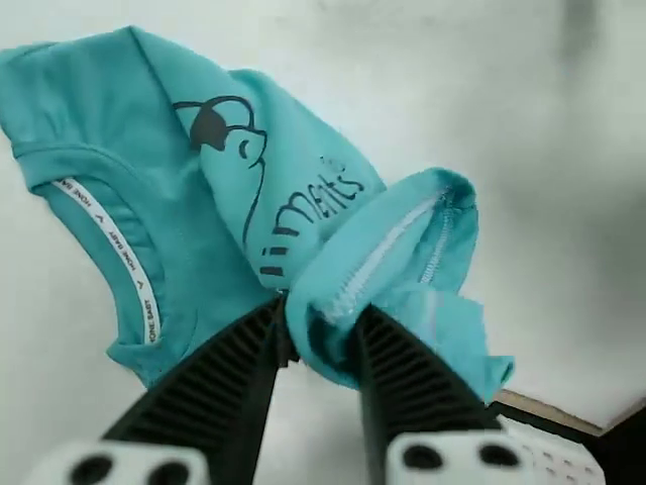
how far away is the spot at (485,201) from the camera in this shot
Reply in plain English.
The estimated depth of the spot at (485,201) from the camera is 25.0 centimeters.

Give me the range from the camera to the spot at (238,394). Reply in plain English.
The spot at (238,394) has a depth from the camera of 9.4 centimeters.

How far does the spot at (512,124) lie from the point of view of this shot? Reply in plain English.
The depth of the spot at (512,124) is 24.4 centimeters.

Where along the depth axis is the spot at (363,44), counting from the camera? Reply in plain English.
The camera sees the spot at (363,44) at a depth of 25.4 centimeters.

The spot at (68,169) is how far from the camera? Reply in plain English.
Along the camera's viewing axis, the spot at (68,169) is 26.8 centimeters out.

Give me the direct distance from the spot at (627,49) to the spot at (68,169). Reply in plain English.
The spot at (627,49) and the spot at (68,169) sit about 31.0 centimeters from each other.

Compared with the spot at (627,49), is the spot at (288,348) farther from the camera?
no

